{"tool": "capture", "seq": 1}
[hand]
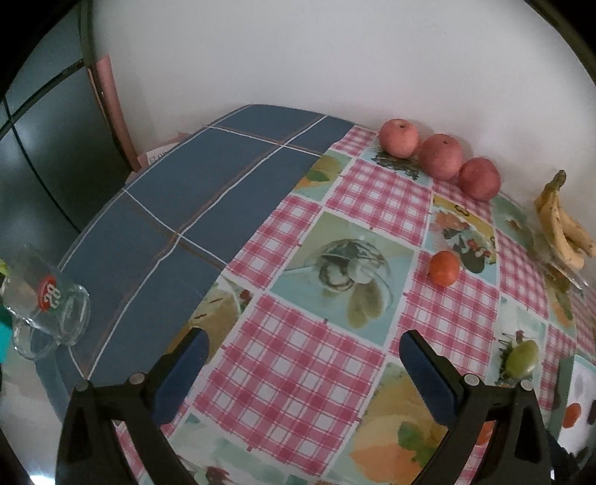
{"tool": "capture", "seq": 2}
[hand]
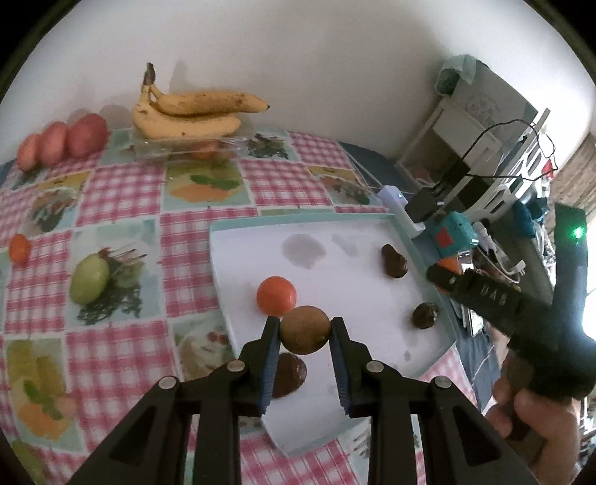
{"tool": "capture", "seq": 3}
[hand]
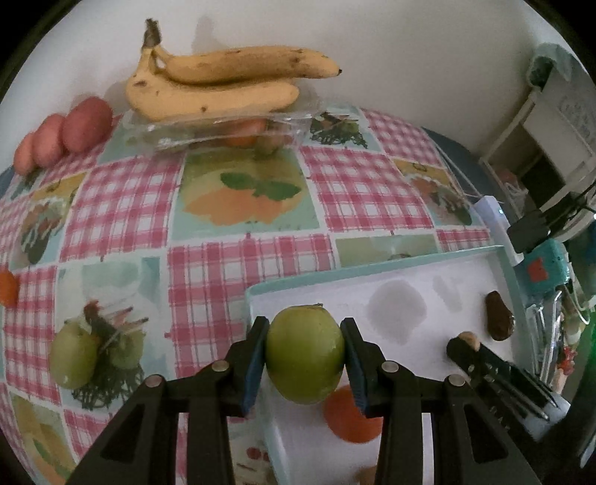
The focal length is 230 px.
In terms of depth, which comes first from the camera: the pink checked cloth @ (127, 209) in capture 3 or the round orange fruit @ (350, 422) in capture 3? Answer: round orange fruit
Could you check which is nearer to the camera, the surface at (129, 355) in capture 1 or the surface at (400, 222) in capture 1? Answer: surface at (129, 355) in capture 1
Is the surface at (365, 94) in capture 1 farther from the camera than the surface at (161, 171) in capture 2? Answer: Yes
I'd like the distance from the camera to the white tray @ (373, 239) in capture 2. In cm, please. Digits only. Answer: 34.7
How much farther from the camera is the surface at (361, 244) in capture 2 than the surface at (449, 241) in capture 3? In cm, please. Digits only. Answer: 12.0
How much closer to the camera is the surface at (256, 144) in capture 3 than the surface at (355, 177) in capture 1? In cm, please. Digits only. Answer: 9.4
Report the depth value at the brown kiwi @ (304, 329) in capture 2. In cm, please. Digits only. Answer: 10.8
